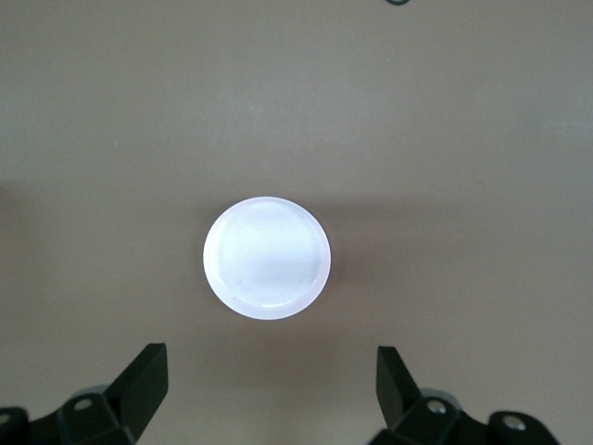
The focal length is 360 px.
> Would you say the spot at 402,364 lies more than 6 cm from where the camera is?
Yes.
> What depth would a depth sensor at the camera report for the spot at 69,129? Reply in plain English.
50.2 cm or so.
> Would the spot at 432,285 be more than 90 cm from the camera in this shot?
No.
